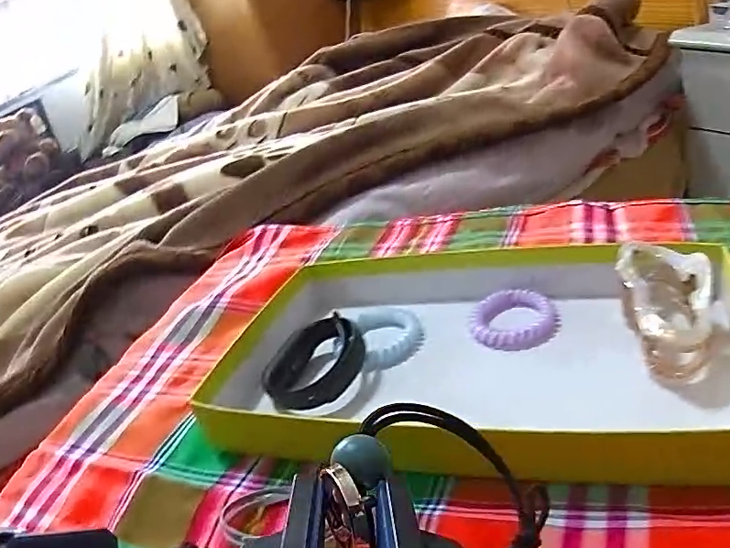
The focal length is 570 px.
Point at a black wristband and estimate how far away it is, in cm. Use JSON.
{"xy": [284, 386], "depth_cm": 31.7}
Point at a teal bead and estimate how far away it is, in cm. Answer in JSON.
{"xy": [360, 456], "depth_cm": 12.0}
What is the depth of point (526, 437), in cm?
20.6
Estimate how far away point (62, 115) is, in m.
2.155
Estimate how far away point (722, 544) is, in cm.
16.6
